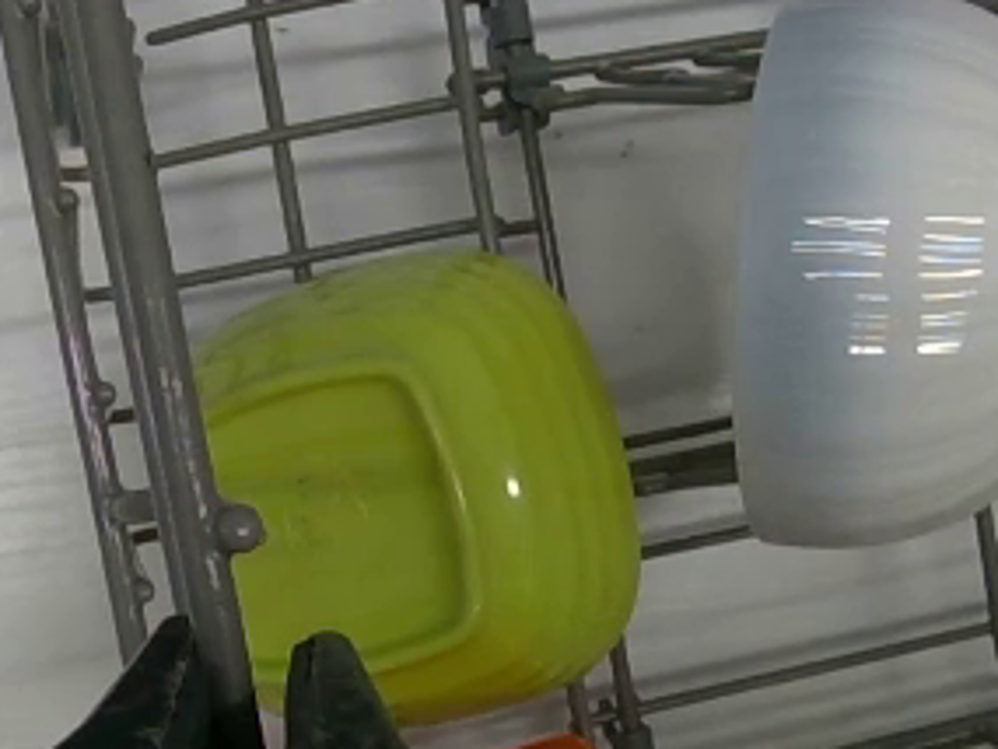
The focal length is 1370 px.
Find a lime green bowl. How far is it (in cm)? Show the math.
Position in the image: (407, 411)
Edges: (379, 262), (469, 712)
Size in the image = sqrt((469 - 379)**2 + (712 - 262)**2) = 459 px
Actual size ~ 9.3 cm
Depth = focal length * actual size / size in the image = 1370 * 9.3 / 459 = 27.8 cm
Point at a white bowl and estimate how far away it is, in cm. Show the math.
Position in the image: (947, 208)
Edges: (929, 525), (951, 0)
Size in the image = sqrt((951 - 929)**2 + (525 - 0)**2) = 525 px
Actual size ~ 9.6 cm
Depth = focal length * actual size / size in the image = 1370 * 9.6 / 525 = 25.1 cm
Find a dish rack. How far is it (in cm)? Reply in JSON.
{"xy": [477, 75], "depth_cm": 35.0}
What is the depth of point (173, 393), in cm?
13.0
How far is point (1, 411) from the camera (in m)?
0.353
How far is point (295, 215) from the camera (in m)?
0.352
